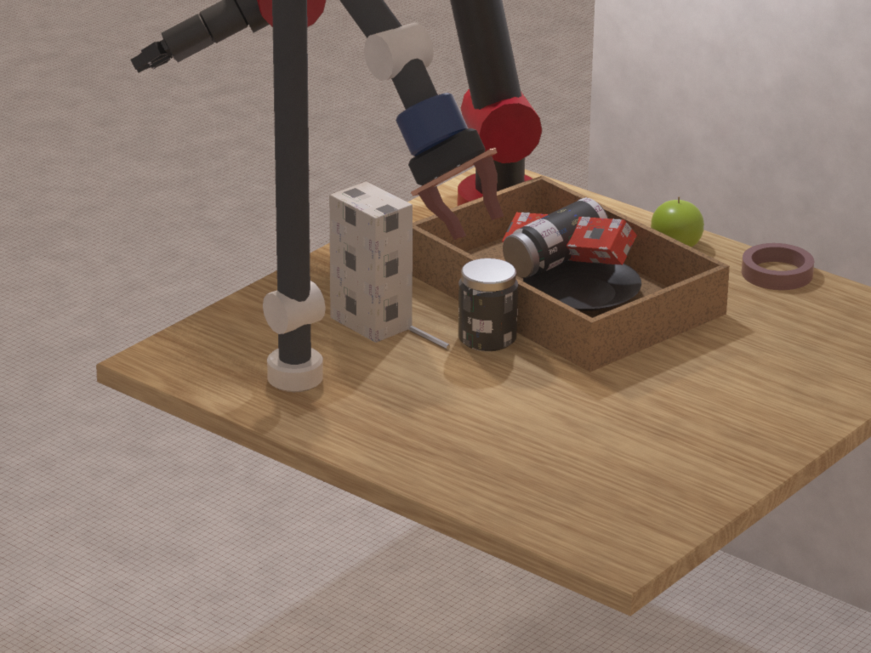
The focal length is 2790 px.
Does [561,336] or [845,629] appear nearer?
[561,336]

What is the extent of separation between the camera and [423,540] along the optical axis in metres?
4.71

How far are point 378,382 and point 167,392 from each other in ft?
0.91

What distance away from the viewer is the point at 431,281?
392.5 centimetres

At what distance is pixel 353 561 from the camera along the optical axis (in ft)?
15.26

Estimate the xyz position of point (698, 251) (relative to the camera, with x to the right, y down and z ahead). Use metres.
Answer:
(0.365, -0.104, 3.867)

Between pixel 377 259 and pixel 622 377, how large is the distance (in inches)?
14.23

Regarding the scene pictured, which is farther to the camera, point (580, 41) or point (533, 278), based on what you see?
point (580, 41)

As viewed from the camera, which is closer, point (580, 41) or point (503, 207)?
point (503, 207)

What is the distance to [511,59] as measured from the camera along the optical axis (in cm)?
402.3

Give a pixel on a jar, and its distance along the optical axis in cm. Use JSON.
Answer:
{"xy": [547, 238], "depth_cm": 387.6}

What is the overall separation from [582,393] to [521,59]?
299.1cm

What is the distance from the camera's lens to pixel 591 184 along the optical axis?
457.5cm

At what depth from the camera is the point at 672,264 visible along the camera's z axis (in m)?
3.90

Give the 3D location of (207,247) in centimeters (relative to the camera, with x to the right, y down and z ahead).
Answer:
(-46.3, -16.0, 567.8)

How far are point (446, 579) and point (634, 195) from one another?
0.70 meters

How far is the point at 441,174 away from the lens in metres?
3.27

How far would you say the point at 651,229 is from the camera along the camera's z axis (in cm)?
392.7
